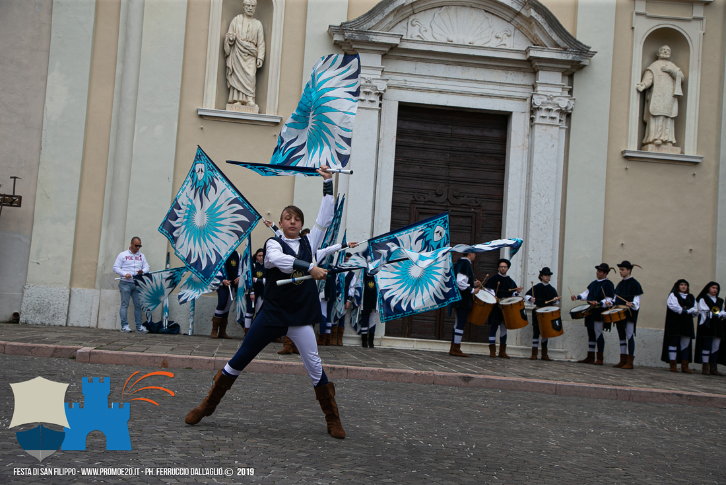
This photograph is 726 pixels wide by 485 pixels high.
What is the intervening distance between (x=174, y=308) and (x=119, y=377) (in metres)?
6.10

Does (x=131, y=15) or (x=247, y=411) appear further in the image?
(x=131, y=15)

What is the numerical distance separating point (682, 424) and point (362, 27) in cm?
978

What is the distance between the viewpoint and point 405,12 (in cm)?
1430

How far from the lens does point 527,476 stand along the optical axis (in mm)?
4543

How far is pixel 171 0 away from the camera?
1385 cm

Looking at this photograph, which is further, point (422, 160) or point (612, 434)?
point (422, 160)

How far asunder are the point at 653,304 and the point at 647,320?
0.37 m

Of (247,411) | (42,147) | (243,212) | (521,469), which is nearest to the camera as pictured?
(521,469)

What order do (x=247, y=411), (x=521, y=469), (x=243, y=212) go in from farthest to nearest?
(x=243, y=212) → (x=247, y=411) → (x=521, y=469)

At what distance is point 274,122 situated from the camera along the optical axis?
45.5 ft

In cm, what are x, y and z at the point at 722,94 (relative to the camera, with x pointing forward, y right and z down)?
(1476, 795, -328)

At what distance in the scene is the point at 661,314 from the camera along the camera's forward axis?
14430 mm

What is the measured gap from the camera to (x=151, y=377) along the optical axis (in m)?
7.57

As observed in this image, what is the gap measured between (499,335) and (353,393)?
7523mm

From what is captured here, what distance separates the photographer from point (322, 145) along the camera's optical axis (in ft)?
22.0

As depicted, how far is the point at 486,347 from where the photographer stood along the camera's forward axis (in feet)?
46.7

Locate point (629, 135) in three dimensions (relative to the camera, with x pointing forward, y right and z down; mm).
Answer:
(14656, 5854, -2343)

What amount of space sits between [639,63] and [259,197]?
8.85 m

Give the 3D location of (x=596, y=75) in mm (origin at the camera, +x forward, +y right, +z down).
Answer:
(14547, 5090, -3636)

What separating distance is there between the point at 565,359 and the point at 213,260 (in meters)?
8.80

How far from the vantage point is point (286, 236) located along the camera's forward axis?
5465mm
